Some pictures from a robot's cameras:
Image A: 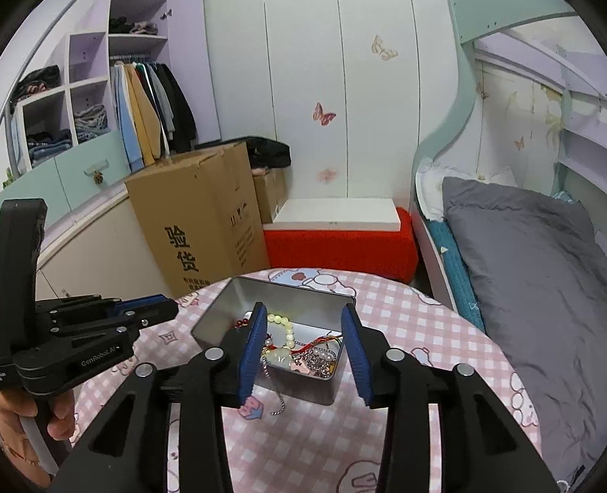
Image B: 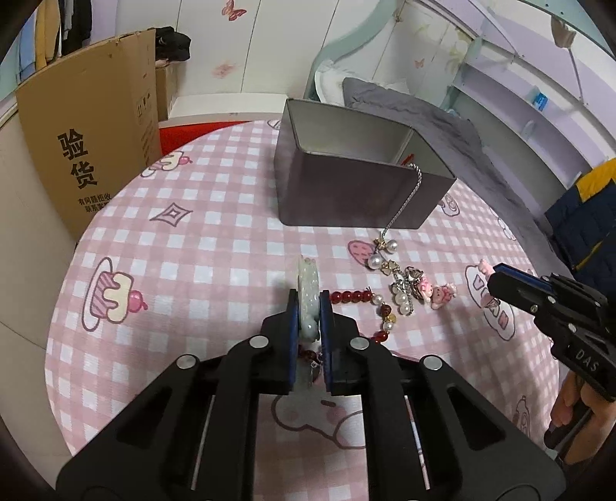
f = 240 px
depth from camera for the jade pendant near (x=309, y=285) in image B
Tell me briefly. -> Somewhere near 11.9 cm.
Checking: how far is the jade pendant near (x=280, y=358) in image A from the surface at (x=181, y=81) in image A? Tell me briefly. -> Looks like 149.4 cm.
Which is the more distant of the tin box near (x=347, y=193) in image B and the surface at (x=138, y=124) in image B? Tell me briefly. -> The more distant is the surface at (x=138, y=124) in image B.
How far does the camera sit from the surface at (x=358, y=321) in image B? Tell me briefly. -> It's 14.7 cm away.
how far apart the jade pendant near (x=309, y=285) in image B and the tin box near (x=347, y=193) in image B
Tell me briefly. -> Estimated: 7.6 cm.
